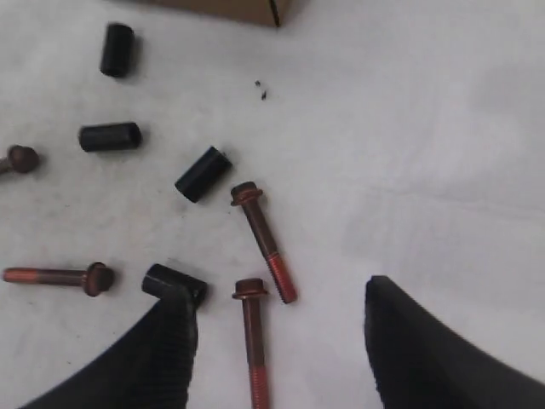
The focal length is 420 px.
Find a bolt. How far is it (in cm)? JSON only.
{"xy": [262, 241], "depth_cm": 23.9}
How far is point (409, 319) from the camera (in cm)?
9.1
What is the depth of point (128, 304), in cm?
25.2
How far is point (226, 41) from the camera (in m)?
0.276
